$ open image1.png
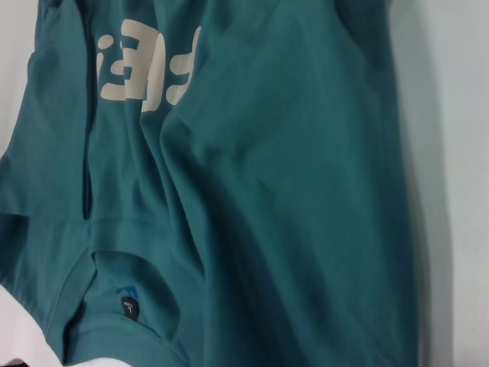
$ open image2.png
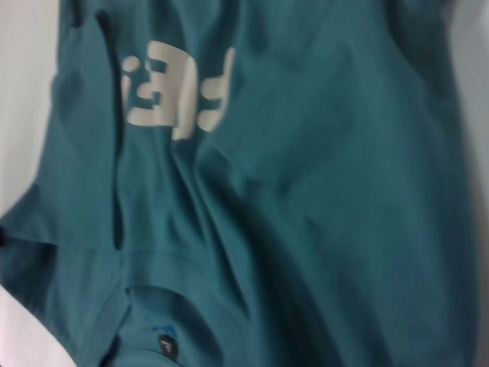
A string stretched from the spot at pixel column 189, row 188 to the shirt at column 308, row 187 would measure 96 mm.
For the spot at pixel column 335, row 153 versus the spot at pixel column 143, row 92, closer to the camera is the spot at pixel column 335, row 153.
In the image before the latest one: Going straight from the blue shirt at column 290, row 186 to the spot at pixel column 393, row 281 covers 67 mm.
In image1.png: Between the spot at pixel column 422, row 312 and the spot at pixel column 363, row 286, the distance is 24 mm.
